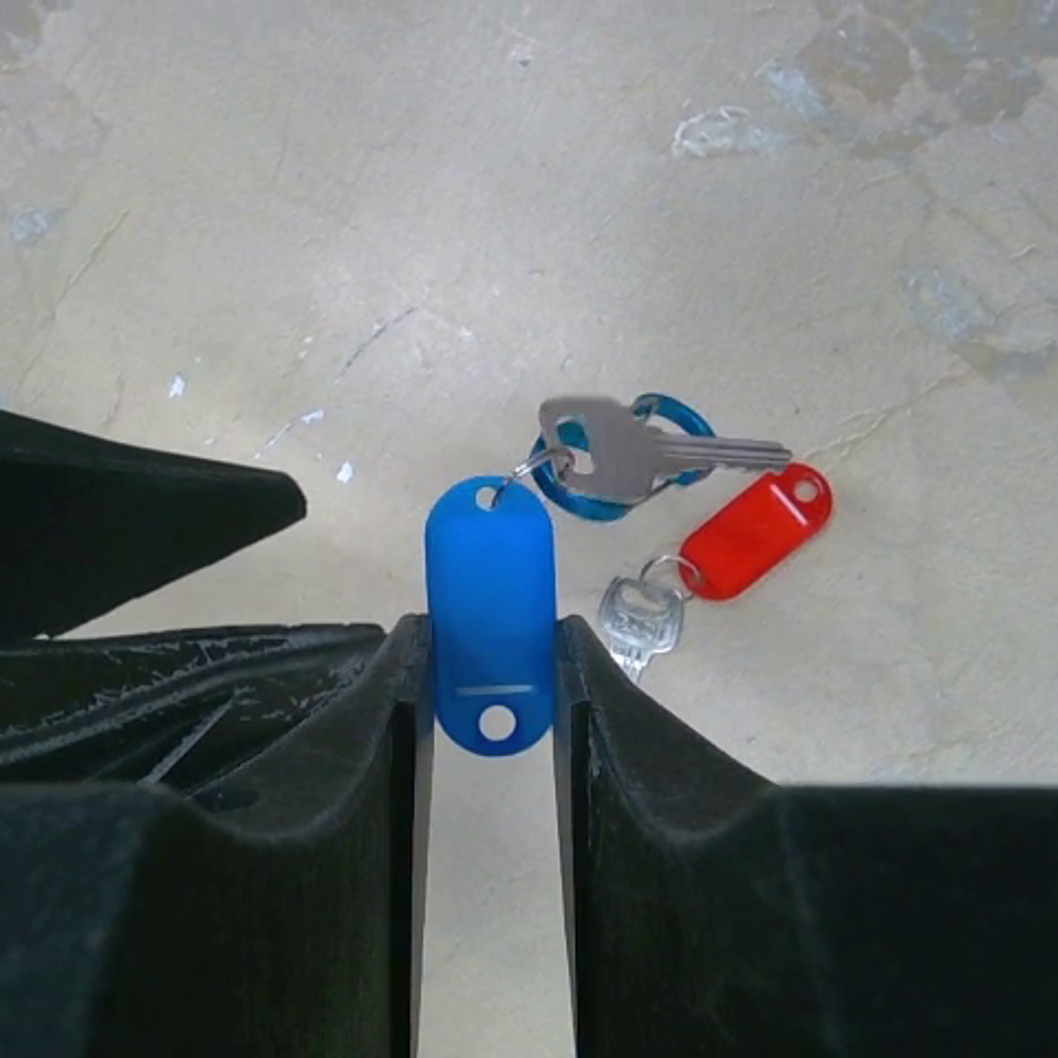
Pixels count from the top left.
(1) In the robot's view, is the blue tag @ [490, 552] wider than 1 cm? Reply YES or NO.
Solution: YES
(2) Given a 1 cm finger opening, is the red tag @ [779, 512] too wide? Reply YES or NO.
Solution: YES
(3) Compared with the red tag @ [779, 512], is the blue tag @ [490, 552] further right or left in the photo?
Solution: left
(4) In camera depth, does carrying the blue tag @ [490, 552] to the silver key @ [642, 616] take it farther from the lens or closer to the lens?
Solution: farther
(5) If the gripper picked up the blue tag @ [490, 552], would it bring it closer to the camera or farther from the camera to place it at the red tag @ [779, 512]?
Solution: farther
